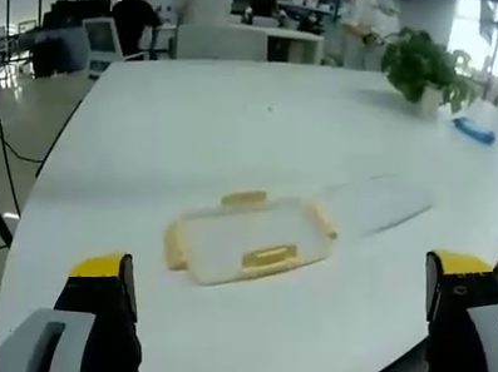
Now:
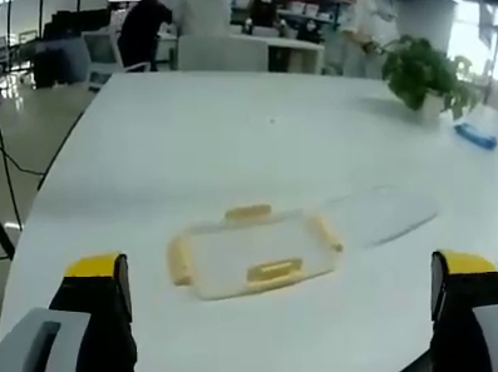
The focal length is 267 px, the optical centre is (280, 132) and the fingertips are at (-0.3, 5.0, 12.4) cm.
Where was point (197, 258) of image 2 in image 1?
[193, 244]
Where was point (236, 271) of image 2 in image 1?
[232, 256]
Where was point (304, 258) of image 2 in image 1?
[298, 245]
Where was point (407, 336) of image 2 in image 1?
[401, 326]
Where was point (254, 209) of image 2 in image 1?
[249, 195]
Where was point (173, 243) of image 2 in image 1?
[170, 229]
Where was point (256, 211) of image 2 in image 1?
[252, 197]
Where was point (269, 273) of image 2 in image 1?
[264, 259]
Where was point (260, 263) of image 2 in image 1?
[255, 249]
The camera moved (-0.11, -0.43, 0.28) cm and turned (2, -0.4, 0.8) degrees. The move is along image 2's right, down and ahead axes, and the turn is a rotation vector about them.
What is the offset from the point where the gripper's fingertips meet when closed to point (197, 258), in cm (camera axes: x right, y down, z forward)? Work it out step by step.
Match in image 1: (193, 244)
Lens distortion: too large to triangulate
Depth ≈ 26.9 cm
Right of the camera ≈ -9.4 cm
Down from the camera ≈ 14.4 cm
Offset = (right, down, depth) − fingertips = (-9.4, 14.4, 26.9) − (-0.3, 5.0, 12.4) = (-9.1, 9.4, 14.5) cm
Between the fingers? no
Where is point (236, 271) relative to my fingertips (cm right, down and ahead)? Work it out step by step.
Match in image 1: (232, 256)
Lens distortion: too large to triangulate
Depth ≈ 26.4 cm
Right of the camera ≈ -4.9 cm
Down from the camera ≈ 15.4 cm
Offset = (right, down, depth) − fingertips = (-4.9, 15.4, 26.4) − (-0.3, 5.0, 12.4) = (-4.6, 10.4, 14.0) cm
Between the fingers? no
